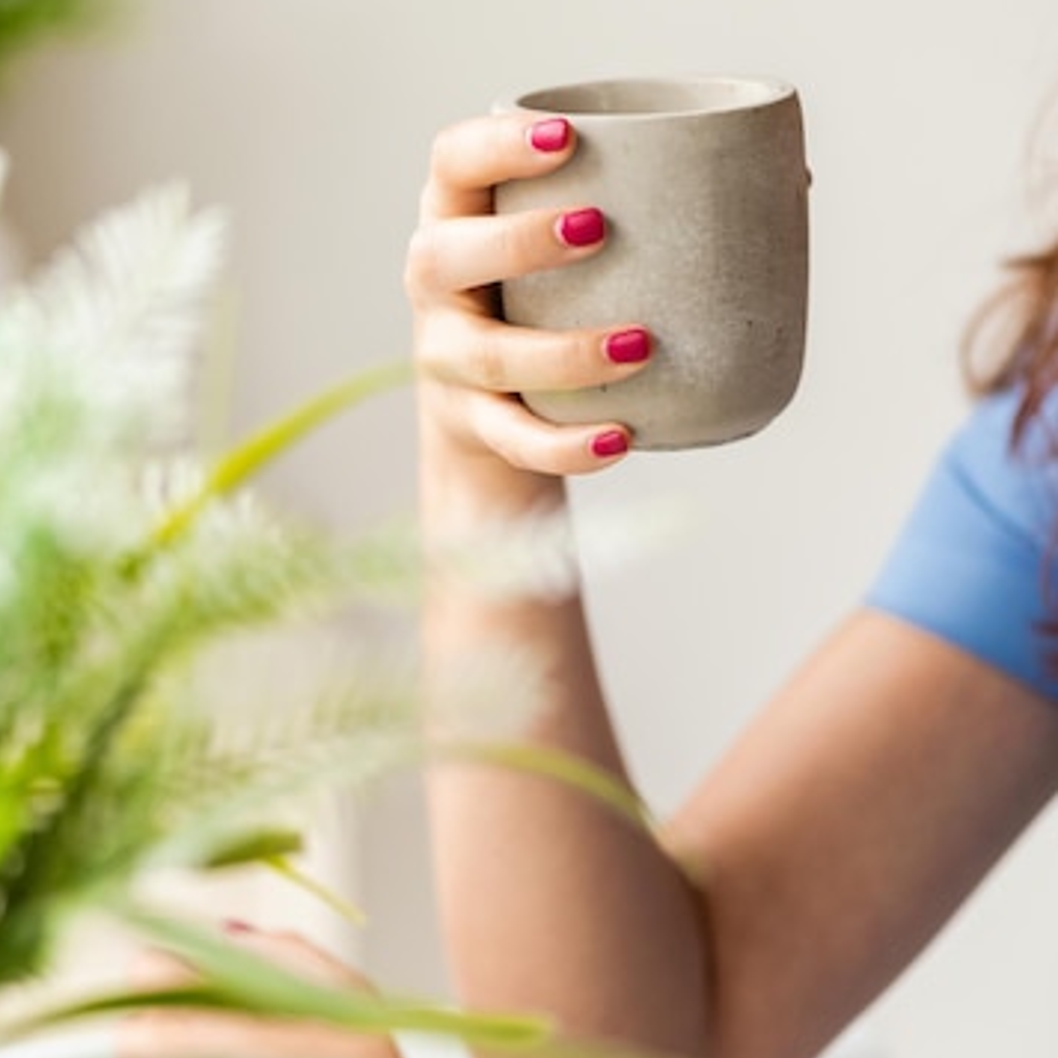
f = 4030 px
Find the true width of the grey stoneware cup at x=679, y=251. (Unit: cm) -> roughly 7.5 cm
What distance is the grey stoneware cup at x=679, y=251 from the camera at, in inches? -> 38.6 in from the camera.
